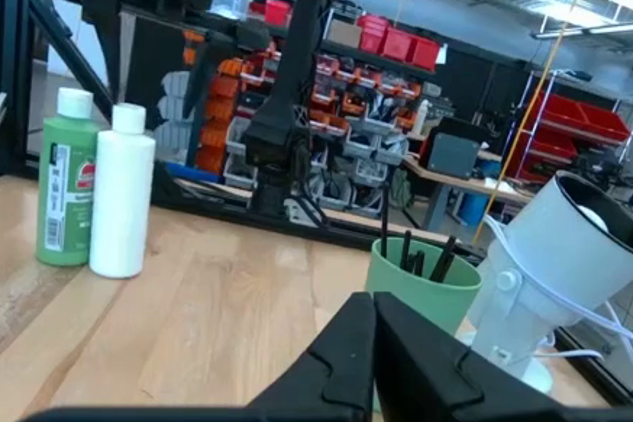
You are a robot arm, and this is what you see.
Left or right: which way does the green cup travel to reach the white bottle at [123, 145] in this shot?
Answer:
left
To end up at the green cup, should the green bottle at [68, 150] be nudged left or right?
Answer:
right
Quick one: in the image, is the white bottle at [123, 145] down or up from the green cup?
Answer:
up
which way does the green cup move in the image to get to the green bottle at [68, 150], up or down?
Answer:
up
